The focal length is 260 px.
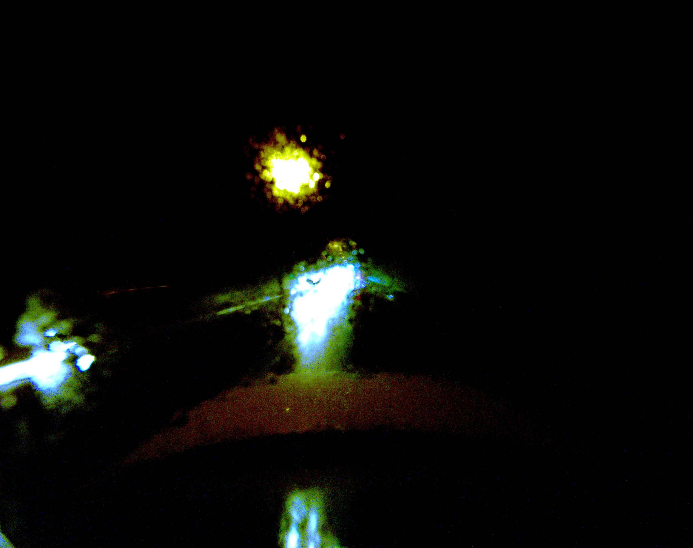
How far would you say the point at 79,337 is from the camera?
8.75ft

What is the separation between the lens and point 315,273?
21.7m

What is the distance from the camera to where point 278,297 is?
690 inches

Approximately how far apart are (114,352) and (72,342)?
0.35m

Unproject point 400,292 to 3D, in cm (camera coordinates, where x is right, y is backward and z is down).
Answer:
(349, -1823, 138)

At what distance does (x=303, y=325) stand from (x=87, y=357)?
5253mm

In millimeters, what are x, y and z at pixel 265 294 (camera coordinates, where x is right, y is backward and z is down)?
(-6261, -18891, 1569)

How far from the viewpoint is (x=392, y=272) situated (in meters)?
24.6

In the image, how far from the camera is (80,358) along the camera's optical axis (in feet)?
8.53

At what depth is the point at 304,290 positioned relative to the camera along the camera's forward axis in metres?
21.4

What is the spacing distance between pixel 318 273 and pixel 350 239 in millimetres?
7327

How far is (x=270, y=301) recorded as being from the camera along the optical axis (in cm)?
1542

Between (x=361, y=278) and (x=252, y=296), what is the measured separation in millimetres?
24276

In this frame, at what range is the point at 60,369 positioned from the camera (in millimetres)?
2448

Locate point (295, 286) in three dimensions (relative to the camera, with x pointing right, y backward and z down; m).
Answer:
(-4.62, -21.32, 1.15)

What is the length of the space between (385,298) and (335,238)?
10.7m

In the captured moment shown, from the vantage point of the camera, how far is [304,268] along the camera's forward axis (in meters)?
21.6
